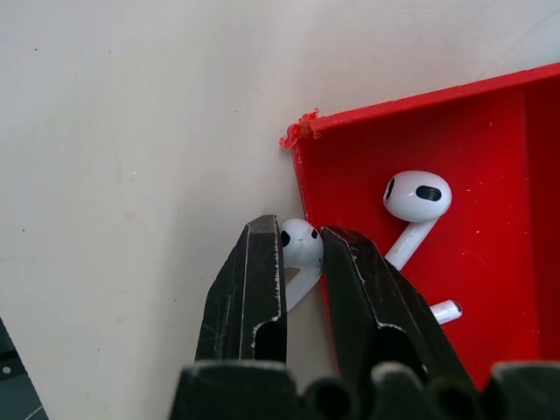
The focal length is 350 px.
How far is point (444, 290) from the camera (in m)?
0.110
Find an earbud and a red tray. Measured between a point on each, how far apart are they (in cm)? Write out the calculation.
Earbud: at (302, 242), depth: about 9.7 cm
Red tray: at (494, 209), depth: about 10.8 cm
Gap in the image plane: about 6.2 cm
Depth gap = 10.8 - 9.7 = 1.1 cm
Distance = sqrt(gap in the image plane^2 + depth gap^2) = sqrt(6.2^2 + 1.1^2) = 6.3 cm
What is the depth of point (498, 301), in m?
0.112
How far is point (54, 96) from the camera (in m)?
0.092
